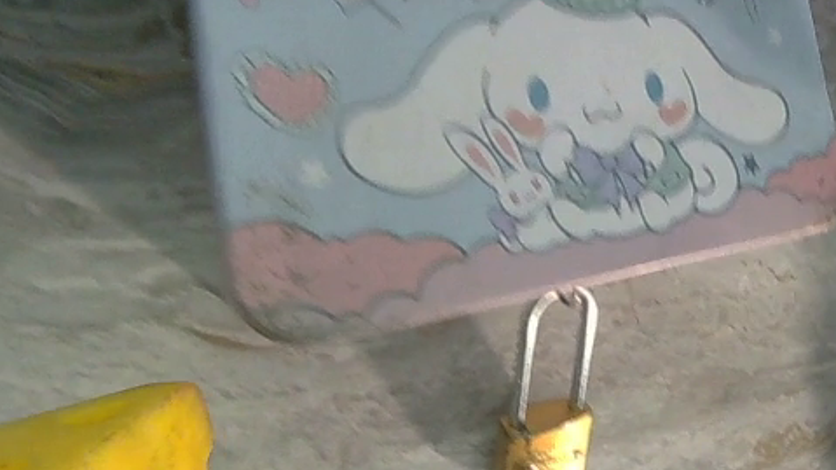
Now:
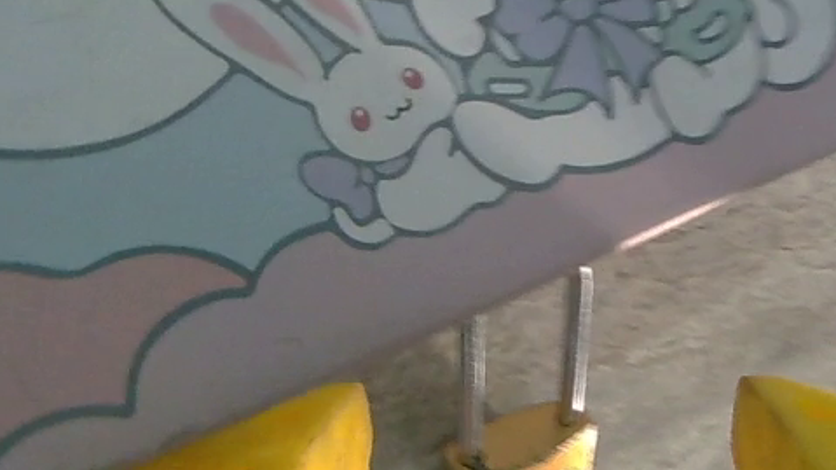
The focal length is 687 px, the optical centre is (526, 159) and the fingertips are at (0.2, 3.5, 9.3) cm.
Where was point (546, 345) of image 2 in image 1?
[565, 360]
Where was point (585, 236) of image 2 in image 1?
[602, 266]
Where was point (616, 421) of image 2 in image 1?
[605, 423]
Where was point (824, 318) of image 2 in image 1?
[756, 381]
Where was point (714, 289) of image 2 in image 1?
[678, 344]
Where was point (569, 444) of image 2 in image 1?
[577, 423]
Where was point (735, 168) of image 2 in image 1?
[677, 248]
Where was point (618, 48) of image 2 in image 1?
[625, 183]
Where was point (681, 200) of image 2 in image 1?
[650, 256]
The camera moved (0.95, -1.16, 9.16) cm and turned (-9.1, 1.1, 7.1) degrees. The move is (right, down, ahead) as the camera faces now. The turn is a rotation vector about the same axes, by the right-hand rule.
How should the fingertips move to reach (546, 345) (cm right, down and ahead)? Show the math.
Match in image 1: (565, 360)
Lens distortion: small
Corrected for the turn = (565, 360) rotated by (9.1, -1.1, -7.1) degrees = (568, 241)
Shift in y = 241 - 345 = -104 px
Pixels from centre = 241 - 159 = 82 px
Depth = (focal length * move down - pixels from centre * move ahead) / shift = (687 * (-1.16) - 82 * 9.16) / (-104) = (-796.92 - 751.12) / (-104) = -1548.04 / (-104) = 14.9 cm
Right of the camera = (x - centre x) * depth / focal length = (546 - 526) * 14.9 / 687 = 0.4 cm
Down from the camera = (y - centre y) * depth / focal length = (345 - 159) * 14.9 / 687 = 4.0 cm
Offset = (right, down, depth) - fingertips = (0.4, 4.0, 14.9) - (0.2, 3.5, 9.3) = (0.2, 0.5, 5.6) cm
Between the fingers? no
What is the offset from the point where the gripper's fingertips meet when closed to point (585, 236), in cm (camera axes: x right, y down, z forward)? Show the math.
Match in image 1: (602, 266)
Lens distortion: small
Corrected for the turn = (602, 266) rotated by (9.1, -1.1, -7.1) degrees = (594, 147)
Shift in y = 147 - 236 = -89 px
Pixels from centre = 147 - 159 = -12 px
Depth = (focal length * move down - pixels from centre * move ahead) / shift = (687 * (-1.16) - (-12) * 9.16) / (-89) = (-796.92 - (-109.92)) / (-89) = -687 / (-89) = 7.7 cm
Right of the camera = (x - centre x) * depth / focal length = (585 - 526) * 7.7 / 687 = 0.7 cm
Down from the camera = (y - centre y) * depth / focal length = (236 - 159) * 7.7 / 687 = 0.9 cm
Offset = (right, down, depth) - fingertips = (0.7, 0.9, 7.7) - (0.2, 3.5, 9.3) = (0.5, -2.6, -1.6) cm
Between the fingers? no
